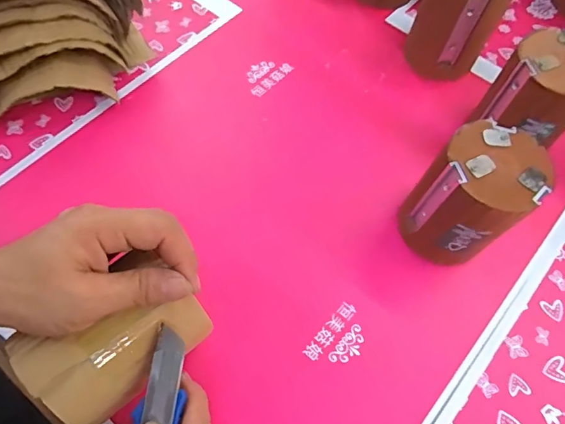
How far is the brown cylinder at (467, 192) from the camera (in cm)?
35.6
